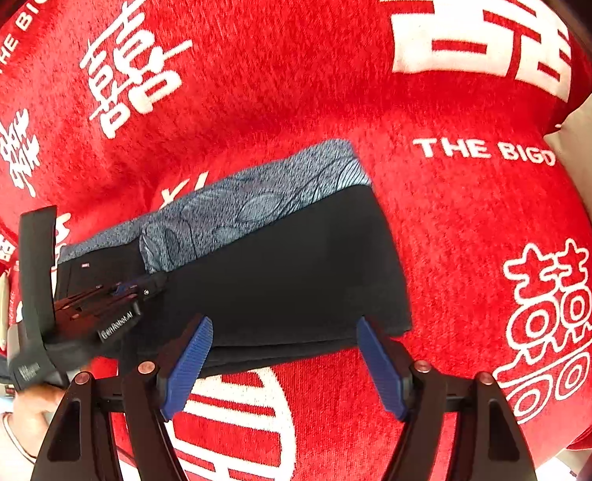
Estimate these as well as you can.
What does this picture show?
A folded black garment with a grey patterned band lies on a red blanket with white lettering and Chinese characters, with gripper parts reaching in from the edges.

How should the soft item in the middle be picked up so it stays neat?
Pinch all its layers together along a folded edge and lift it slowly.

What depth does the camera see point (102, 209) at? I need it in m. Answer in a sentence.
In camera coordinates, point (102, 209) has a depth of 0.35 m.

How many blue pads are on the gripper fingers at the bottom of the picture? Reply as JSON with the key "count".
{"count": 2}

